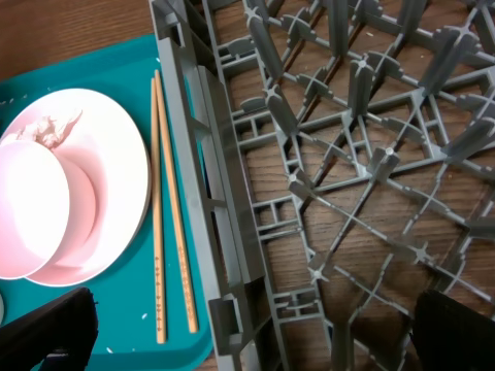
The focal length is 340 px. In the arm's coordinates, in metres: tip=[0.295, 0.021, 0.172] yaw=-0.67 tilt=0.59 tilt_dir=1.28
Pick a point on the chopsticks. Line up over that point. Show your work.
Chopsticks: pixel (159, 206)
Spot straight below the gripper: (306, 254)
Error right in the image ≈ -0.132 m
Error up in the image ≈ 0.038 m
Image right, in the arm's axes = (cos(yaw), sin(yaw)) = (cos(-0.67), sin(-0.67)) = (0.784, -0.621)
Image up, in the arm's axes = (-sin(yaw), cos(yaw)) = (0.621, 0.784)
Move = error right × image right + error up × image up = -0.132 × (0.784, -0.621) + 0.038 × (0.621, 0.784) = (-0.080, 0.112) m
Target = tip + move = (0.295, 0.021) + (-0.080, 0.112) = (0.215, 0.133) m
Length of the move = √((-0.080)² + 0.112²) = 0.138 m
Lined up to begin with (within 0.02 m)? 0.138 ≥ 0.02, so no
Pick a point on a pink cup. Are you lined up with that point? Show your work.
Pink cup: pixel (14, 206)
Spot straight below the gripper: (306, 254)
Error right in the image ≈ -0.296 m
Error up in the image ≈ 0.039 m
Image right, in the arm's axes = (cos(yaw), sin(yaw)) = (cos(-0.67), sin(-0.67)) = (0.784, -0.621)
Image up, in the arm's axes = (-sin(yaw), cos(yaw)) = (0.621, 0.784)
Move = error right × image right + error up × image up = -0.296 × (0.784, -0.621) + 0.039 × (0.621, 0.784) = (-0.208, 0.214) m
Target = tip + move = (0.295, 0.021) + (-0.208, 0.214) = (0.087, 0.235) m
Length of the move = √((-0.208)² + 0.214²) = 0.298 m
Lined up (within 0.02 m)? 0.298 ≥ 0.02, so no
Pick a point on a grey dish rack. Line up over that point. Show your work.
Grey dish rack: pixel (392, 155)
Spot straight below the gripper: (306, 254)
Error right in the image ≈ 0.051 m
Error up in the image ≈ 0.058 m
Image right, in the arm's axes = (cos(yaw), sin(yaw)) = (cos(-0.67), sin(-0.67)) = (0.784, -0.621)
Image up, in the arm's axes = (-sin(yaw), cos(yaw)) = (0.621, 0.784)
Move = error right × image right + error up × image up = 0.051 × (0.784, -0.621) + 0.058 × (0.621, 0.784) = (0.076, 0.014) m
Target = tip + move = (0.295, 0.021) + (0.076, 0.014) = (0.371, 0.035) m
Length of the move = √(0.076² + 0.014²) = 0.077 m
Lined up to begin with (within 0.02 m)? 0.077 ≥ 0.02, so no
